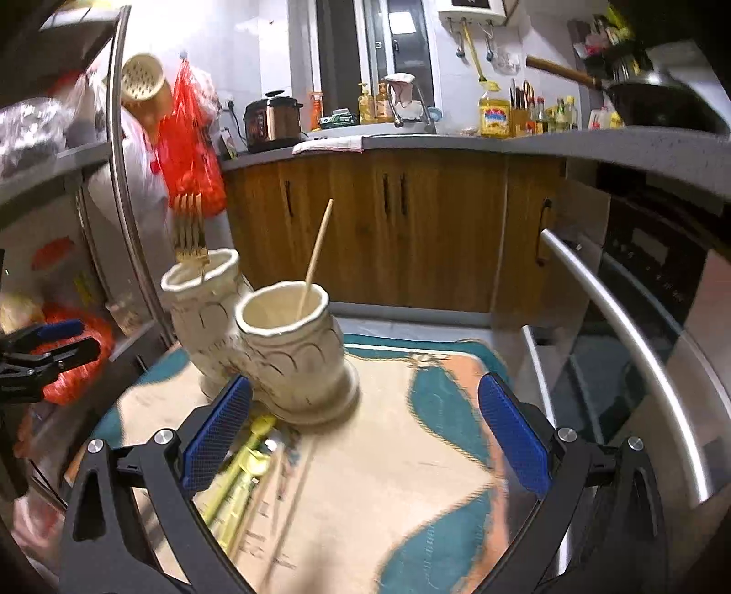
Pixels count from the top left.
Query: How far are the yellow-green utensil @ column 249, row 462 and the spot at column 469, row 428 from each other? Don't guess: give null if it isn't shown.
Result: 8.0 inches.
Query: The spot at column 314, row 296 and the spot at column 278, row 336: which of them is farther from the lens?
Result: The spot at column 314, row 296.
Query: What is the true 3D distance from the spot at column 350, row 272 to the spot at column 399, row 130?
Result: 32.0 inches.
